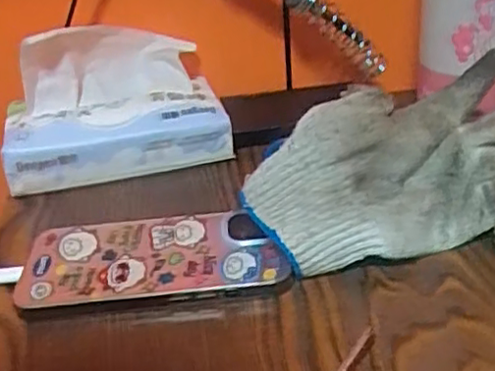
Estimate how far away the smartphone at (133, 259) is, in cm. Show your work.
Edges: (14, 287), (287, 261)
Real span parallel to the image plane ≈ 14.8 cm
Span in the image = √((287 - 14)² + (287 - 261)²) = 274 px
Focal length ≈ 660 px
Depth = focal length · real span / span in the image = 660 · 14.8 / 274 = 35.6 cm
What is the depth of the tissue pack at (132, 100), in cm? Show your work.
Edges: (5, 119), (230, 119)
Real span parallel to the image plane ≈ 15.8 cm
Span in the image = 230 - 5 = 225 px
Depth = focal length · real span / span in the image = 660 · 15.8 / 225 = 46.3 cm
